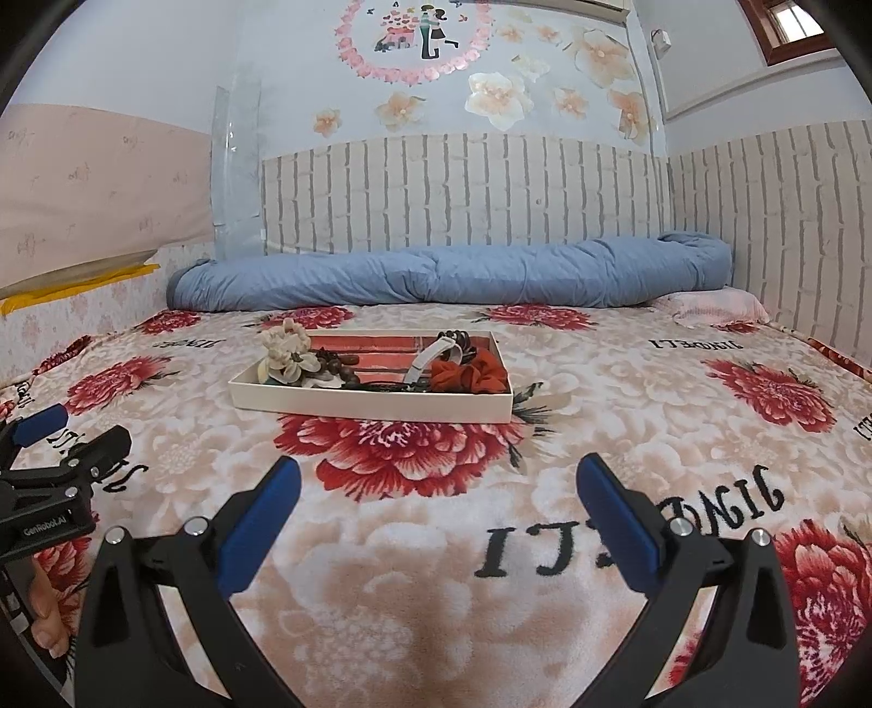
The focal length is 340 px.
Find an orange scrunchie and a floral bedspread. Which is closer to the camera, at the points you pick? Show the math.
Orange scrunchie: pixel (483, 374), depth ≈ 36.2 cm
Floral bedspread: pixel (437, 566), depth ≈ 17.4 cm
Compare the depths: 17.4 < 36.2
Closer: floral bedspread
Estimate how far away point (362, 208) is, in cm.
124.4
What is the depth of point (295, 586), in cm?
15.1
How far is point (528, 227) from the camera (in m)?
1.236
